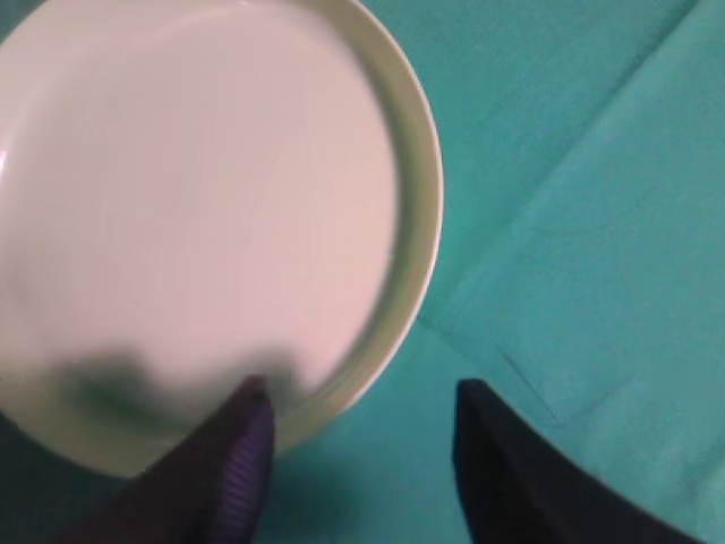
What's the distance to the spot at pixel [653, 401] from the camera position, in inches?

8.2

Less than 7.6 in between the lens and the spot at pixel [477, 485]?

Yes.

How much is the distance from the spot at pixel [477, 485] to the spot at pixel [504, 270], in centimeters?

13.5

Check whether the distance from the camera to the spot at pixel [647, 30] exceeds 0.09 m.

Yes.

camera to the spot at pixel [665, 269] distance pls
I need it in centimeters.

21.5

